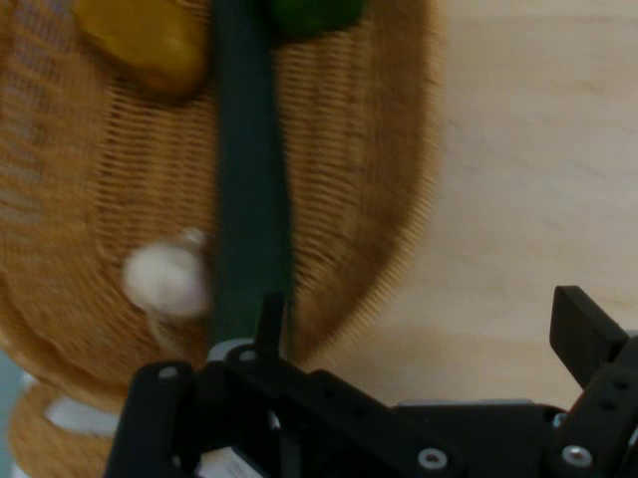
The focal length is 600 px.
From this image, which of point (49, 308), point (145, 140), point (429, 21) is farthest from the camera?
point (145, 140)

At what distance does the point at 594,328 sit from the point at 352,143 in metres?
0.228

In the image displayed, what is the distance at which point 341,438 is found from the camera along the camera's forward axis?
10.3cm

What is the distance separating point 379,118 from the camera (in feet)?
1.171

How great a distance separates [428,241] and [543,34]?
5.67 inches

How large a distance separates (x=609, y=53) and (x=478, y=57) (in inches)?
2.86

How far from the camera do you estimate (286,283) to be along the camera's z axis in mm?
296

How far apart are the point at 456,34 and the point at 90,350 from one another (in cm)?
28.1

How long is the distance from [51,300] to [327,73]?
0.211 m

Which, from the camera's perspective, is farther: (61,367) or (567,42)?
(567,42)

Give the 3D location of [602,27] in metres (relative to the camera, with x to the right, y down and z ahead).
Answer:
(0.165, -0.124, 0.356)

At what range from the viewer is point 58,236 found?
0.369m

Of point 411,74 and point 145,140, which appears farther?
point 145,140

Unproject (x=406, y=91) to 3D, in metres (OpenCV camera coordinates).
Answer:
(0.046, -0.078, 0.322)

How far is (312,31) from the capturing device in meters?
0.370

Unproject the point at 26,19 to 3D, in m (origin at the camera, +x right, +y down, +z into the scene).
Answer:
(-0.179, -0.134, 0.371)

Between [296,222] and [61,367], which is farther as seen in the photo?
[296,222]

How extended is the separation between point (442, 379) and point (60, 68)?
30.1 centimetres

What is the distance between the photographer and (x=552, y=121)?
346 millimetres

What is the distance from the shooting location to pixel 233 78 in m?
0.327

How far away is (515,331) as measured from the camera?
31.9cm

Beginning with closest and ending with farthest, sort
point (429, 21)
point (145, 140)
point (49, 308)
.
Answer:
point (429, 21)
point (49, 308)
point (145, 140)

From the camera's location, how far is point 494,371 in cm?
31.5
